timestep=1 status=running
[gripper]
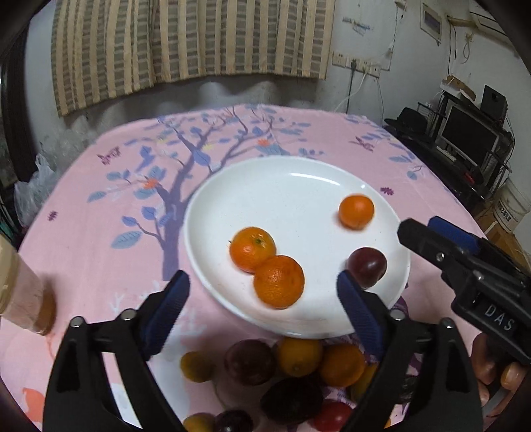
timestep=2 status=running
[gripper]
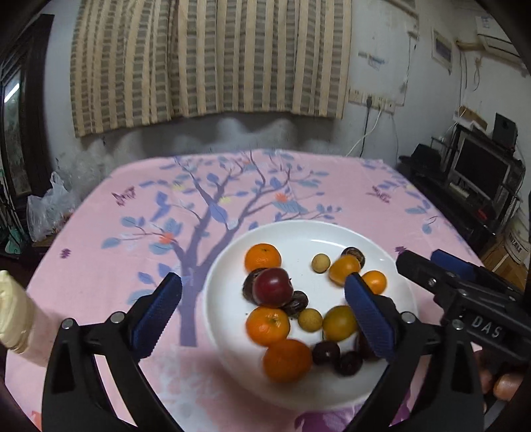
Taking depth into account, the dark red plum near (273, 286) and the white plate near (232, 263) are 8cm apart.
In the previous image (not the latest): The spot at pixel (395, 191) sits 31cm from the camera.
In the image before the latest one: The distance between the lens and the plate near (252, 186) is 28cm.
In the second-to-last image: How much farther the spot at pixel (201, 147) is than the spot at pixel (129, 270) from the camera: 18cm.
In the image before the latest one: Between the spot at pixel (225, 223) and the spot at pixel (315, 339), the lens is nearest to the spot at pixel (315, 339).
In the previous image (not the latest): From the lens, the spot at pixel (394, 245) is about 21cm away.
